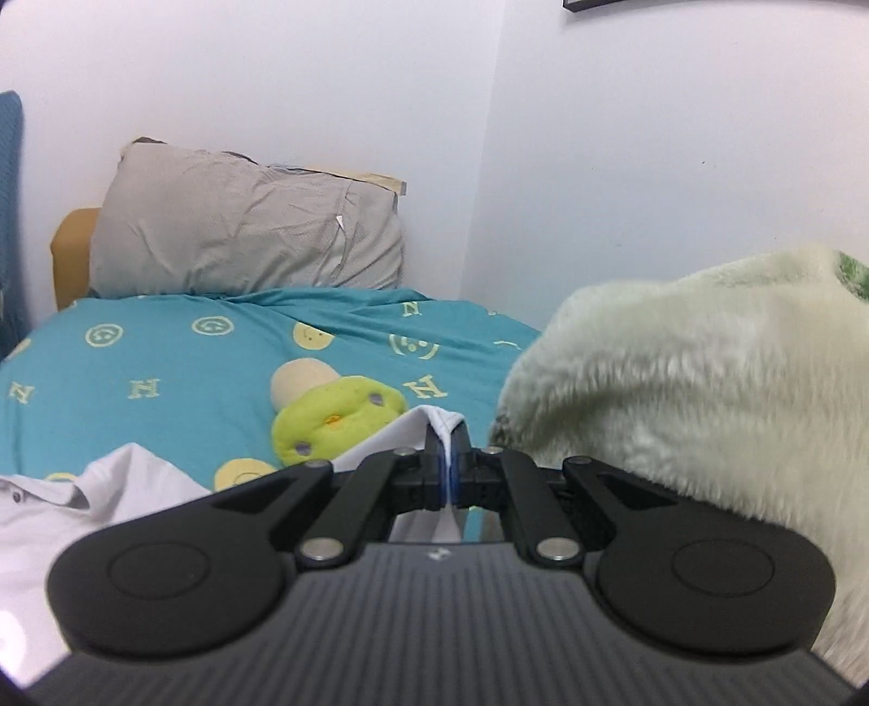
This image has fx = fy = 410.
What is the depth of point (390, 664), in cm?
3.5
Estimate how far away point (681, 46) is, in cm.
48.5
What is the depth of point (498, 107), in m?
1.00
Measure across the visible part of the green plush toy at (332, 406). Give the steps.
True span: about 12.5 cm
Endpoints: (278, 414), (404, 397)
Span in the image = sqrt((404 - 278)^2 + (414 - 397)^2) = 127 px
